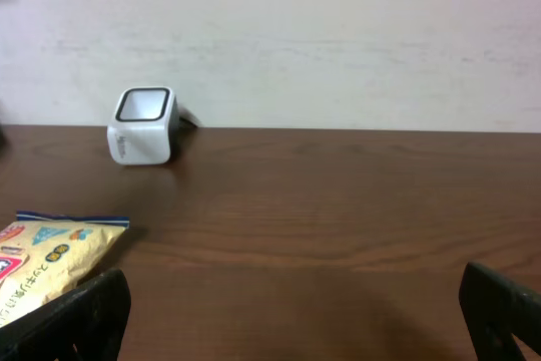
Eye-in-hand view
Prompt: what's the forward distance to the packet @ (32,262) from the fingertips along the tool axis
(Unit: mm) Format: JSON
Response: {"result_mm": 146}

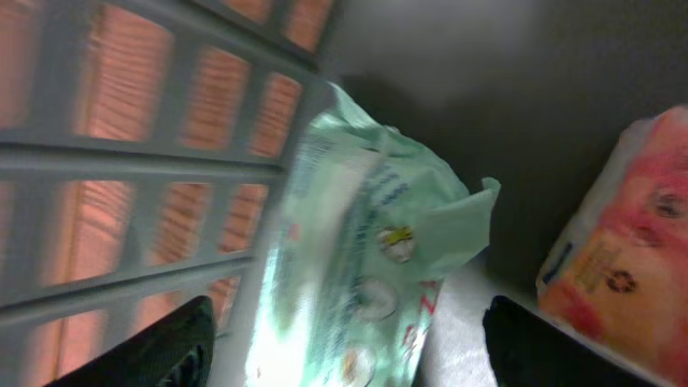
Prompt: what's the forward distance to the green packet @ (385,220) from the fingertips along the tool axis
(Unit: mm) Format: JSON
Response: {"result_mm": 6}

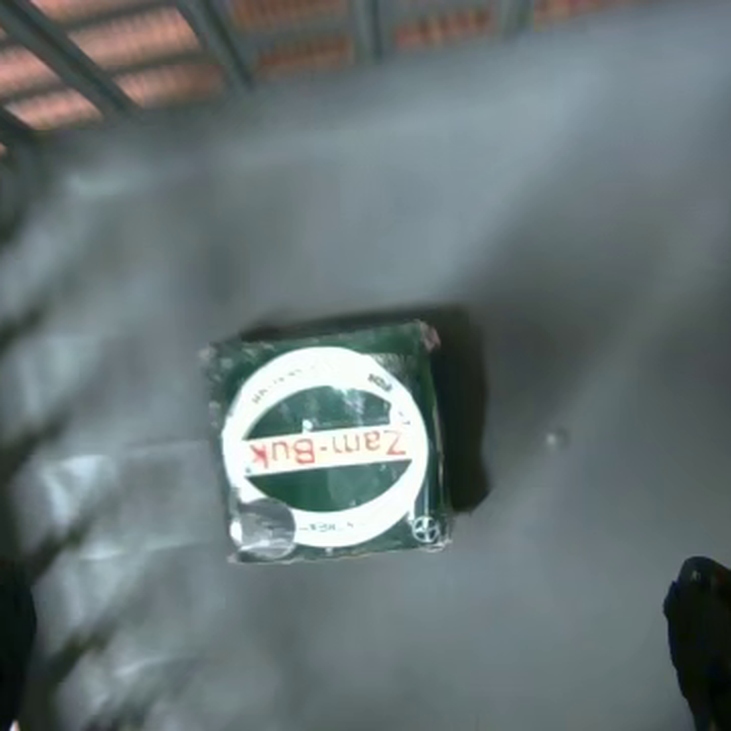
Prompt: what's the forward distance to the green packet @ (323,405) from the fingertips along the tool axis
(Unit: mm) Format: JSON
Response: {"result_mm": 85}

